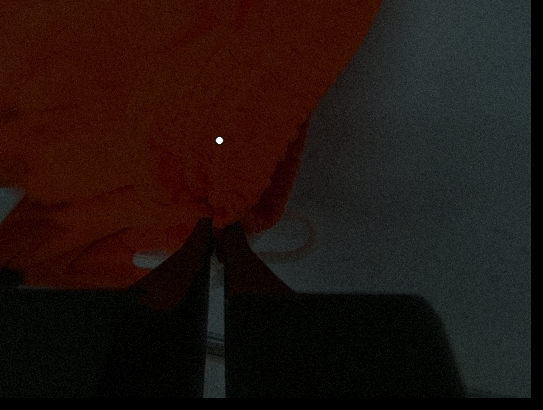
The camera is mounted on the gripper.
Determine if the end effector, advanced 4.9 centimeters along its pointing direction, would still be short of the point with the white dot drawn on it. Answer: No
